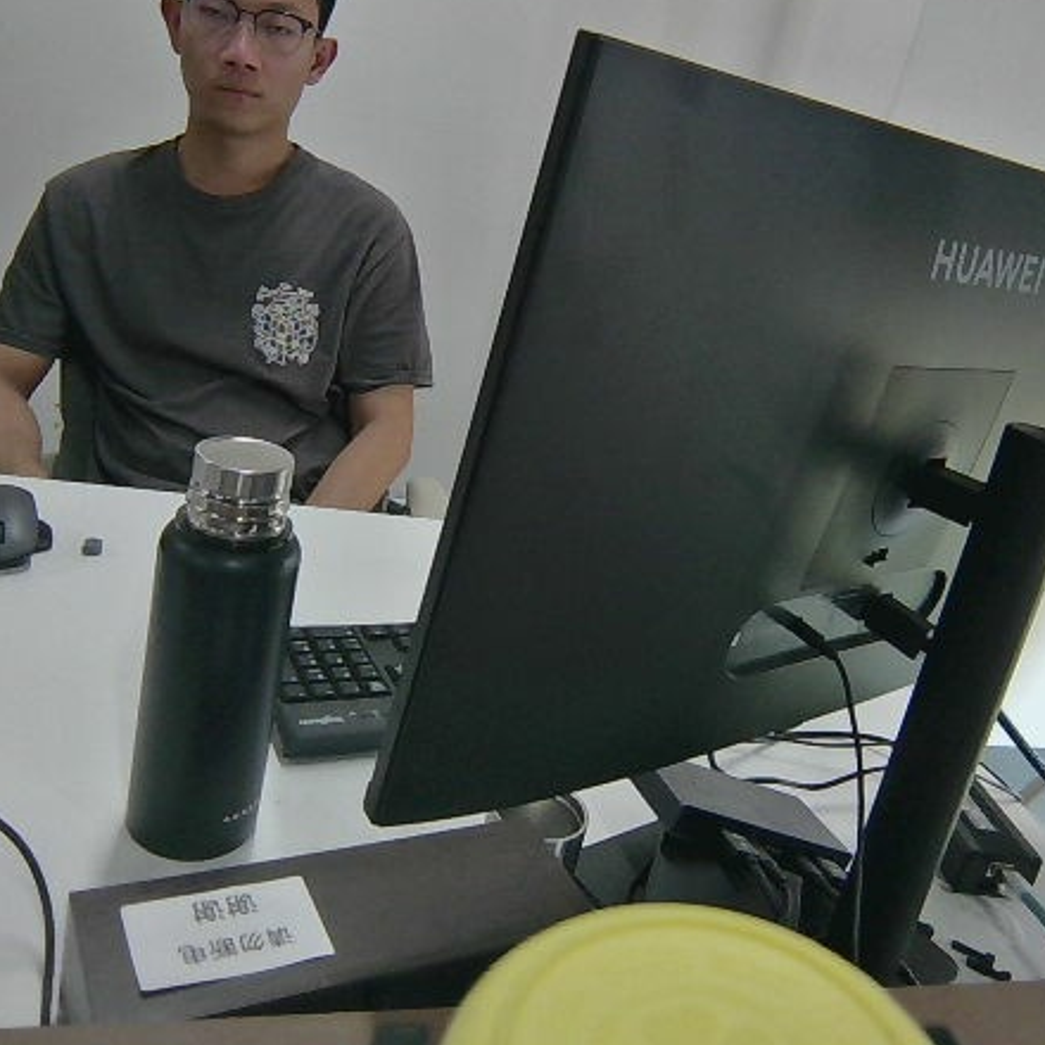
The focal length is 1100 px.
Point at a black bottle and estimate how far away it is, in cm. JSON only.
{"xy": [229, 554], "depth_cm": 53.9}
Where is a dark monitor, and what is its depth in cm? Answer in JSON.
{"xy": [780, 298], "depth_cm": 43.5}
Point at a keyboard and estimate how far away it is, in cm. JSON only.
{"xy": [340, 673], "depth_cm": 76.2}
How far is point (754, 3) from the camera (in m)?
1.873
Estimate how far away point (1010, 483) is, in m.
0.502
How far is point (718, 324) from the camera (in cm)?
42.1
